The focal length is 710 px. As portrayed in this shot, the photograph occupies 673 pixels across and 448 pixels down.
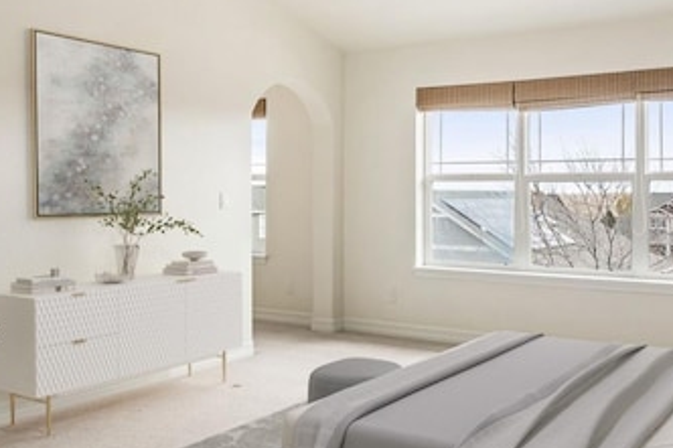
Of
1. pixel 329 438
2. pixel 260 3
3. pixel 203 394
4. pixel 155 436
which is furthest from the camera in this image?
pixel 260 3

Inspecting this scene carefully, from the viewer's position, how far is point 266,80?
560 centimetres

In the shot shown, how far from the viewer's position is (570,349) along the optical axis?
309cm

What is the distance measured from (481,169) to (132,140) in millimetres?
2655

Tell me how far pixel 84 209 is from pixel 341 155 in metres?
2.48

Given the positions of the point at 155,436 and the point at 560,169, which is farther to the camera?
the point at 560,169

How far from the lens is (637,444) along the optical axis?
1947 mm

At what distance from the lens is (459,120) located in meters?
5.84

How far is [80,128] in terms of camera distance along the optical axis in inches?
176

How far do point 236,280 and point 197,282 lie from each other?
319 millimetres

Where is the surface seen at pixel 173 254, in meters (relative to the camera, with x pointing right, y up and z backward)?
(-1.07, -0.20, -5.06)

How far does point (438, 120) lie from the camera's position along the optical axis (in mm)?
5964

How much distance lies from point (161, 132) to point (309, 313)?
2576 mm

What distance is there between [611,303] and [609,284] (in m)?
0.14

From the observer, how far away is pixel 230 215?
5395 millimetres

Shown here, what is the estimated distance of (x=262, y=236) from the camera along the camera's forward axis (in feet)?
23.9

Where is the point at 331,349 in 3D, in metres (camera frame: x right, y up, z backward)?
(-0.02, -0.99, -5.69)

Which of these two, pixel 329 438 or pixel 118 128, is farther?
pixel 118 128

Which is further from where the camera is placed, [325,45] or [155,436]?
[325,45]

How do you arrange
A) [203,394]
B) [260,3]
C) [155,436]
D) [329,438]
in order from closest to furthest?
[329,438], [155,436], [203,394], [260,3]

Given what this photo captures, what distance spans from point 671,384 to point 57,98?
3623mm

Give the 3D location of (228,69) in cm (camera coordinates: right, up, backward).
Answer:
(-75, 112, -530)

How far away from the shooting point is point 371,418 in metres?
2.30
